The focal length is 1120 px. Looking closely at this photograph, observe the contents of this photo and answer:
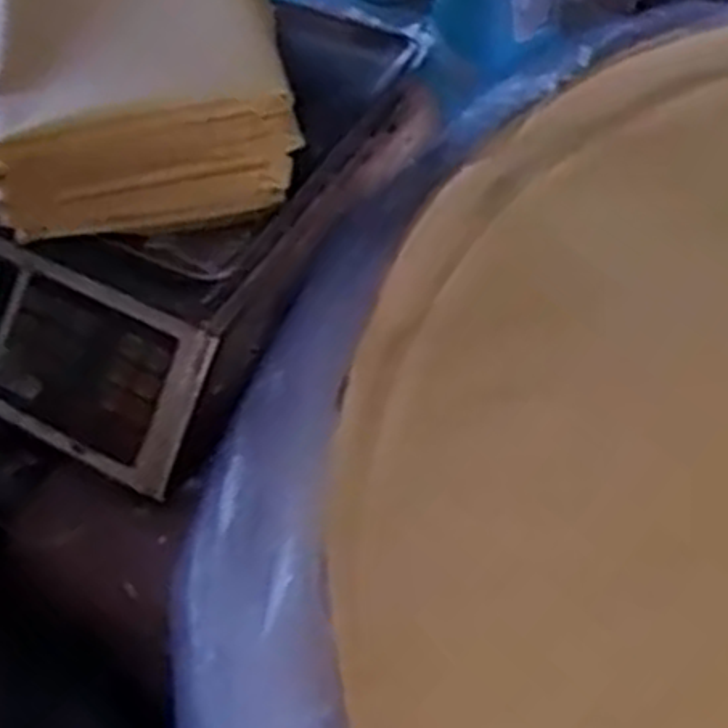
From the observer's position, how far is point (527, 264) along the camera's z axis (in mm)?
700

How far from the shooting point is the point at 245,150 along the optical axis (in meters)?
0.59

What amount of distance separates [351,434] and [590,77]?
0.35 meters

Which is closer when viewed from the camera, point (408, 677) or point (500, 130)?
point (408, 677)

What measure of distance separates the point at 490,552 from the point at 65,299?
0.926 ft

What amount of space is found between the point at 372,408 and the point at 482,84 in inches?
11.94

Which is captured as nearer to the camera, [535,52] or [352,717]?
[352,717]

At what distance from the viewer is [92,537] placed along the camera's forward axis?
625mm

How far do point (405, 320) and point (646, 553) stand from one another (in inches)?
7.97

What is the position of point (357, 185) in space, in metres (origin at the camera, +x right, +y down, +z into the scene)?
(-0.004, -0.111, 0.691)

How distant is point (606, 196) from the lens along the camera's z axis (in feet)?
2.41

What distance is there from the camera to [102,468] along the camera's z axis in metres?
0.62

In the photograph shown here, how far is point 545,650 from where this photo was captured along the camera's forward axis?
21.30 inches

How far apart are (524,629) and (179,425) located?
0.21 m

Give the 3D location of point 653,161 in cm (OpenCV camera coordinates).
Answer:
(19.9, -13.9, 75.5)

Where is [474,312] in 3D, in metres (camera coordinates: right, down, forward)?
(0.067, -0.031, 0.675)

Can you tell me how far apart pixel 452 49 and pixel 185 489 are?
1.265 feet

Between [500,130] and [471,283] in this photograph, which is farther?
[500,130]

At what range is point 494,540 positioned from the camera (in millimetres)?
539

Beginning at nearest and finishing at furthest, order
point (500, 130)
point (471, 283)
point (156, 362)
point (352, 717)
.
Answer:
1. point (352, 717)
2. point (156, 362)
3. point (471, 283)
4. point (500, 130)

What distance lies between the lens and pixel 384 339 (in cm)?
65.5

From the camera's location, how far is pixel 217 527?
22.14 inches

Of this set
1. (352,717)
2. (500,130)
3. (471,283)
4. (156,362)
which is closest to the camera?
(352,717)
